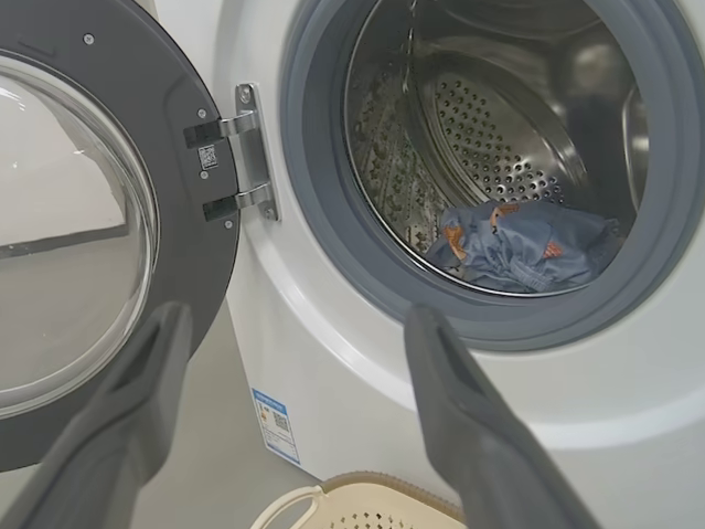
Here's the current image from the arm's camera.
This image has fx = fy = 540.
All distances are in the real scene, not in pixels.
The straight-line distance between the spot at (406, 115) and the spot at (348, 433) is 46.7 centimeters.
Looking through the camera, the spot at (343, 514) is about 57.4 centimeters away.
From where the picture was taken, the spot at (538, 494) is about 6.9 centimeters away.
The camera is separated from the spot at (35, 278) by 43.0 centimeters.
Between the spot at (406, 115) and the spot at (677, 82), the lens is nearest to the spot at (677, 82).
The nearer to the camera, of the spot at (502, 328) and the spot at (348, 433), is the spot at (502, 328).
